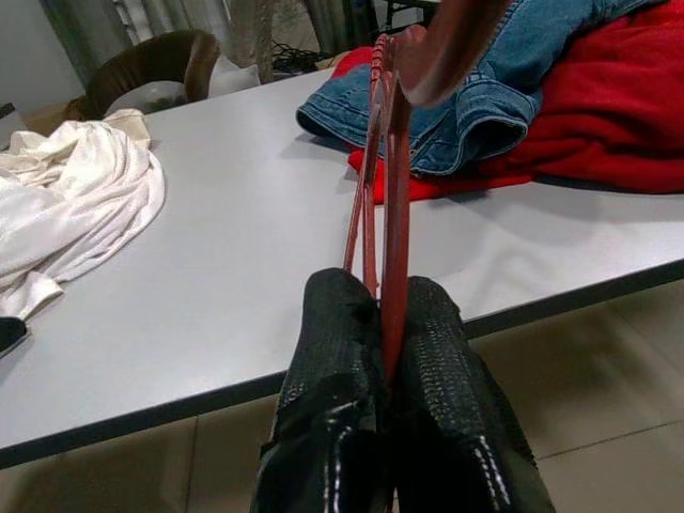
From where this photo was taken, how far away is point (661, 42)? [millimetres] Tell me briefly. From the viewpoint of this photo, point (661, 42) is 271 millimetres away.
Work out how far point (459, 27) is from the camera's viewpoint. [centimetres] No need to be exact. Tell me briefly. Point (459, 27) is at a depth of 5 centimetres.
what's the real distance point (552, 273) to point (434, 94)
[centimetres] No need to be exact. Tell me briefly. The distance of point (552, 273) from point (434, 94) is about 21 centimetres.
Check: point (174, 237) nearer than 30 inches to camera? yep
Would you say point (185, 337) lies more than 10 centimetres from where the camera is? yep
